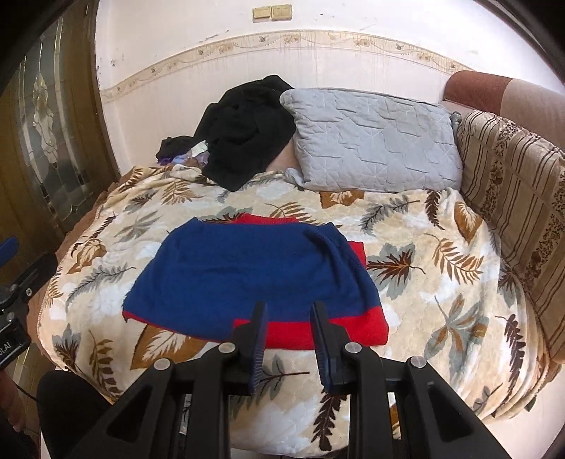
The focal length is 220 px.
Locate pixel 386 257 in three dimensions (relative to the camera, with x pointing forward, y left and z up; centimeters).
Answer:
(39.8, -19.7, -1.7)

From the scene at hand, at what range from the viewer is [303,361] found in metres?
0.255

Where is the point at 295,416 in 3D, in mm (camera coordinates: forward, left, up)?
(203, -10, -200)

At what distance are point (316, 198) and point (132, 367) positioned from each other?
0.545m

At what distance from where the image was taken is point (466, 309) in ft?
0.913

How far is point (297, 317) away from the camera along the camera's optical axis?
277 mm

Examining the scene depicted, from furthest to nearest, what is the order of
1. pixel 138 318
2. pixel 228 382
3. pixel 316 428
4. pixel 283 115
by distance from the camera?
pixel 283 115, pixel 138 318, pixel 316 428, pixel 228 382

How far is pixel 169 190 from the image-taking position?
0.616 m

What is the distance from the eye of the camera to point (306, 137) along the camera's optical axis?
549 millimetres

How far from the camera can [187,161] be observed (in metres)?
0.713

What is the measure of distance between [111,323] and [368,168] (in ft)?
2.242

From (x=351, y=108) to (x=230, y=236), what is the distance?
51.2 centimetres

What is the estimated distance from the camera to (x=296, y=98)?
21.65 inches

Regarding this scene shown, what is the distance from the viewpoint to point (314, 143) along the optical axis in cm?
53.8

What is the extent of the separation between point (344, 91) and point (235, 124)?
0.385 metres

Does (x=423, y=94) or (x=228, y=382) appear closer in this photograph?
(x=228, y=382)

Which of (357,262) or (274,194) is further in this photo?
(274,194)

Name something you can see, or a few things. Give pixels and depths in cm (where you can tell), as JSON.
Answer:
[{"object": "grey quilted pillow", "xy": [374, 141], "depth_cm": 53.1}, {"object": "striped cushion", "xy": [515, 198]}]
